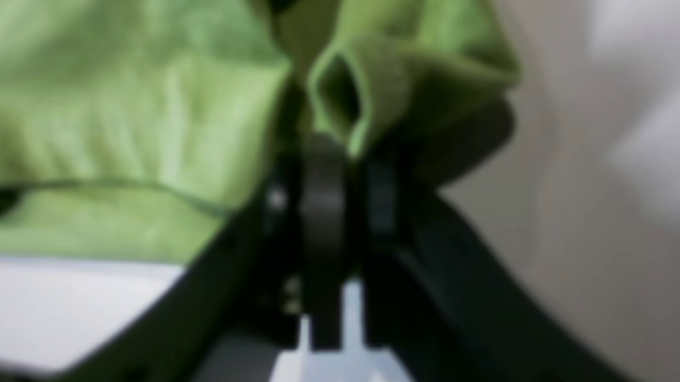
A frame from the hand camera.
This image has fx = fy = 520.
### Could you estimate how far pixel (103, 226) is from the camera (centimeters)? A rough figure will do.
16 cm

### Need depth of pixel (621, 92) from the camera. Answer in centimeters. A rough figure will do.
11 cm

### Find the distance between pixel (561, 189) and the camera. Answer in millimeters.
112 mm

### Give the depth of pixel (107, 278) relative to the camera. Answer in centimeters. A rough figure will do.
17 cm

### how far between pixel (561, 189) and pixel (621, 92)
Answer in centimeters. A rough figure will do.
2 cm

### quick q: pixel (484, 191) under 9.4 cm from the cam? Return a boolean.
False

